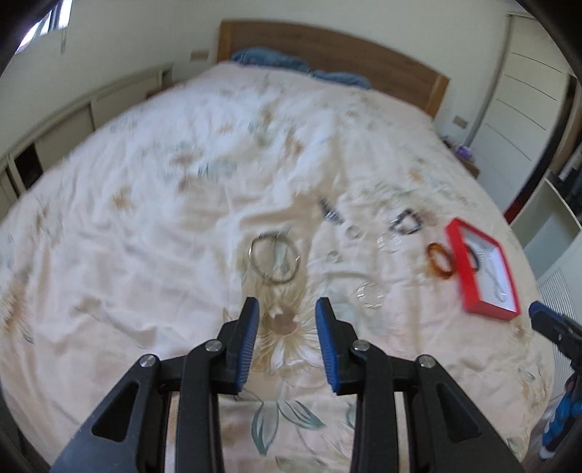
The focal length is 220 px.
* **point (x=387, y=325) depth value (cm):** 26
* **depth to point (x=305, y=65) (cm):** 115
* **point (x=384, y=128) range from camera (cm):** 80
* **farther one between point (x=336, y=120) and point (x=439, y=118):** point (x=439, y=118)
